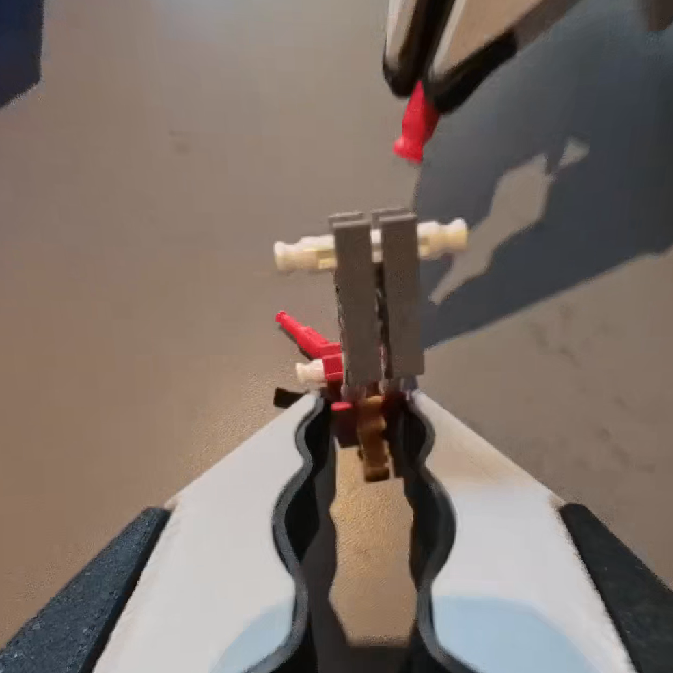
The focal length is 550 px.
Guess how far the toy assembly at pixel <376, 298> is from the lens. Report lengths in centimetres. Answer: I'd estimate 9.9 centimetres.
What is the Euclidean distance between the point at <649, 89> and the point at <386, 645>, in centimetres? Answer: 20.5 centimetres or so.
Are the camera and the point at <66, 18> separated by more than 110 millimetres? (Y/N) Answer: Y
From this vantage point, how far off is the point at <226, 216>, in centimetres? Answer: Close to 18.8 centimetres.
